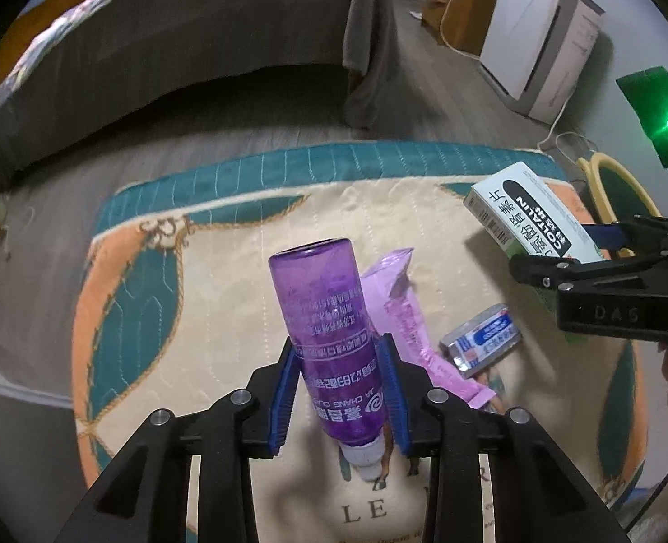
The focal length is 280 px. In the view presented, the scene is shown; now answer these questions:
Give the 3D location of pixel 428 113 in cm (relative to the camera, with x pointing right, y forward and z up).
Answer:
(26.0, 65.3, 44.4)

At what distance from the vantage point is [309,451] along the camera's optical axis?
133mm

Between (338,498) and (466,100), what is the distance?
1012mm

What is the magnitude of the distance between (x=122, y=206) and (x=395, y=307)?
0.804 feet

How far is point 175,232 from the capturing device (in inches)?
7.28

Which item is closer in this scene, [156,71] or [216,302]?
[216,302]

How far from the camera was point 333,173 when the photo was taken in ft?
0.671

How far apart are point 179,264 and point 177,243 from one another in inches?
0.67

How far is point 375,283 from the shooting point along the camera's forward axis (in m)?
0.150

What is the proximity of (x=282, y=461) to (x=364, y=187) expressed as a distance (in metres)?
0.194

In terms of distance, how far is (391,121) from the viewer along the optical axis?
24.45 inches

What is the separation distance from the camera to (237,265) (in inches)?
7.08

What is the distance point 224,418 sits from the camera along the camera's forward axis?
0.212ft

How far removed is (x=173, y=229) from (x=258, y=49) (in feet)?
1.741

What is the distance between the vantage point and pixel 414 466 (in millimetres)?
128

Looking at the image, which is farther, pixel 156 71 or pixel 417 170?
pixel 156 71

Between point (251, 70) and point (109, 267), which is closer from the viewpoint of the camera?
point (109, 267)

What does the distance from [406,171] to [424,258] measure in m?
0.075

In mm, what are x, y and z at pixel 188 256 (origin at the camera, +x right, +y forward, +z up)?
(-104, 180, 11)

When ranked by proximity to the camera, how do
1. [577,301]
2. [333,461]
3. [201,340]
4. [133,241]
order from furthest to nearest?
[133,241] → [201,340] → [333,461] → [577,301]

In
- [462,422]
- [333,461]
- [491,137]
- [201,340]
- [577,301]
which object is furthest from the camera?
[491,137]

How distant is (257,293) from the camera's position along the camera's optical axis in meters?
0.173

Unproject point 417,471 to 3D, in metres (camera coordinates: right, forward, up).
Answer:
(0.048, 0.127, -0.118)
